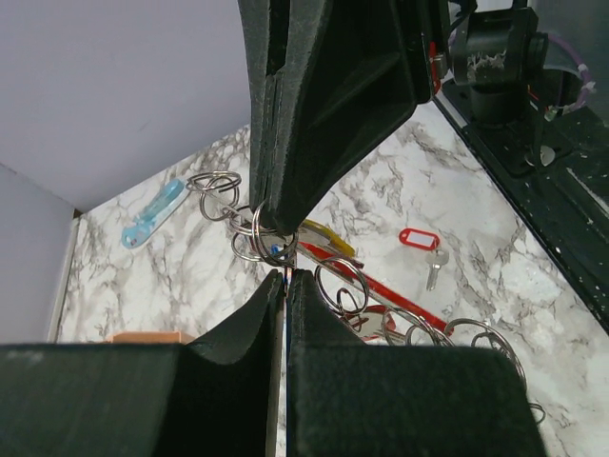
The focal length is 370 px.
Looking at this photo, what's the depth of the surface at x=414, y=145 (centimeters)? I'd say 51.6 centimeters.
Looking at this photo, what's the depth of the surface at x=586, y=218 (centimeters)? I'd say 37.9 centimeters.
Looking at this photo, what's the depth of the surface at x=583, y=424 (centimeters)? I'd say 30.0 centimeters.
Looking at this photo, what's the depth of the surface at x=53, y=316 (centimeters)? I'd say 65.5 centimeters.
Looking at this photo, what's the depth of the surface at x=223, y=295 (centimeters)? I'd say 51.9 centimeters.
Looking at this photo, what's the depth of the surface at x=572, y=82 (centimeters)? I'd say 46.3 centimeters.
